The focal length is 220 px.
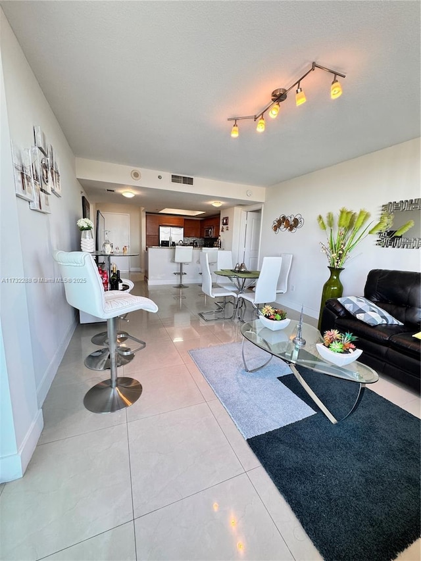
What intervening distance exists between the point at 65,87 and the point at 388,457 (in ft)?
12.4

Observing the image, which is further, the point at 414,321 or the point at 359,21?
the point at 414,321

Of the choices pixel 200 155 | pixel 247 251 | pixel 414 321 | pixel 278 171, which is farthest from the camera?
pixel 247 251

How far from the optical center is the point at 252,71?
1.70 m

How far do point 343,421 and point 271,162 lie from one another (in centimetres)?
360

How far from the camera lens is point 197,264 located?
6.49 m

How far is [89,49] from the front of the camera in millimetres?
1558

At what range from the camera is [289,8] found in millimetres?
1226

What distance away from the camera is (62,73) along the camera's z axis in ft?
5.85

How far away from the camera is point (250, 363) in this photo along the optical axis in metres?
2.34

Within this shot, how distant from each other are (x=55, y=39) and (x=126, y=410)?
2.68m

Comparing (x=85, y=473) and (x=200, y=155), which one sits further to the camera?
(x=200, y=155)

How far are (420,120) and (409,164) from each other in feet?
1.90

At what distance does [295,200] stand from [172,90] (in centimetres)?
320

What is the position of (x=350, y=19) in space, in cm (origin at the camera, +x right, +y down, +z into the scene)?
(83, -154, 127)

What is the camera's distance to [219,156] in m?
3.38

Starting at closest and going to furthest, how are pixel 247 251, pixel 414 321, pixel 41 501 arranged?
pixel 41 501
pixel 414 321
pixel 247 251

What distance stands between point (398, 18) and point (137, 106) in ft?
6.85

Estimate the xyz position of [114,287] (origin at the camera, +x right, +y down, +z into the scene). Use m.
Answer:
(-1.26, 0.09, 2.82)

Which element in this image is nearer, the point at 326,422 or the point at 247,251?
the point at 326,422

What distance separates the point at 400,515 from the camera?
3.48 feet

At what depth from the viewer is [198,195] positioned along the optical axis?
477cm

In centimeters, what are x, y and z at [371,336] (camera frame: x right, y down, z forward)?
(166, 58, 223)
